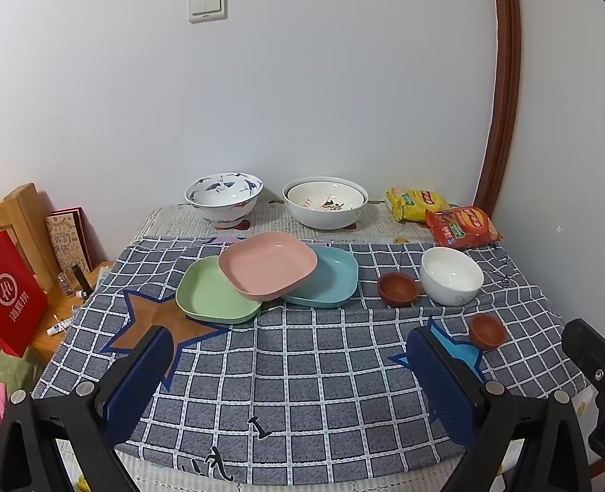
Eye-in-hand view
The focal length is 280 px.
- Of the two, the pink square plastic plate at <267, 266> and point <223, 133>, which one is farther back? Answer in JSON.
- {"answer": "point <223, 133>"}
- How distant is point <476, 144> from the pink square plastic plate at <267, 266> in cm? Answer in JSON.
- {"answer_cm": 71.4}
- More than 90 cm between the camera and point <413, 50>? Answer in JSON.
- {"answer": false}
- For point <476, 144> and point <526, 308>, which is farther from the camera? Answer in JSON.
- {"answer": "point <476, 144>"}
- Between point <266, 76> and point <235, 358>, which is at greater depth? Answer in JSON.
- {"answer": "point <266, 76>"}
